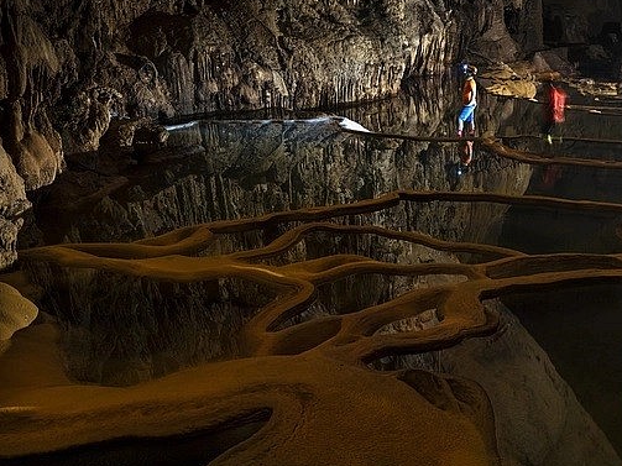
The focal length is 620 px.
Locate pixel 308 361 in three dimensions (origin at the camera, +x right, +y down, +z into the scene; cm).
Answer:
(-1, 86, 420)

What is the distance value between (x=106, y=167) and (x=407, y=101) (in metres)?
9.51

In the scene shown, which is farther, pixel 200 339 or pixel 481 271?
pixel 481 271

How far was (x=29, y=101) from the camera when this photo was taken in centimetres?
939

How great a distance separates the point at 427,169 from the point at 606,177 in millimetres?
2814

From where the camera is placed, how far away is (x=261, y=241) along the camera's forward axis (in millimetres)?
7186

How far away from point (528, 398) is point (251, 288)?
276 centimetres

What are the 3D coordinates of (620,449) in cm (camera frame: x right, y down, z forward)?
(176, 123, 350)

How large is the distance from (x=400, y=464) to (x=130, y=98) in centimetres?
1192

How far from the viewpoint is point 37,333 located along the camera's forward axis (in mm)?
5004

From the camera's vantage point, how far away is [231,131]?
44.0 feet

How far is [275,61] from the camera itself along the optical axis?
15.7 meters

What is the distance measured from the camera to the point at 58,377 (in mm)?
4362

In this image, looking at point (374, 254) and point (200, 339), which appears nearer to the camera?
point (200, 339)

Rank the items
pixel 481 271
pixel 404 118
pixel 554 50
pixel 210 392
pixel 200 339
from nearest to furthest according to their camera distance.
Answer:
pixel 210 392 < pixel 200 339 < pixel 481 271 < pixel 404 118 < pixel 554 50

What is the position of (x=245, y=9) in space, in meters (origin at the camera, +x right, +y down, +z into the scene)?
(-1.68, -5.73, 15.71)

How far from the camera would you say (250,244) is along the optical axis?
7.12m

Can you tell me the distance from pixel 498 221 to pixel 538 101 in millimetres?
11324

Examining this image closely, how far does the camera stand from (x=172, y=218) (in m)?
8.09

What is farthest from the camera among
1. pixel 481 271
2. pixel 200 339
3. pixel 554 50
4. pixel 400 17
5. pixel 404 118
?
pixel 554 50

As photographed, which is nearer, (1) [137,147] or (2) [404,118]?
(1) [137,147]

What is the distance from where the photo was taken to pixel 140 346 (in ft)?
16.0

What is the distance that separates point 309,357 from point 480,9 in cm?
2078
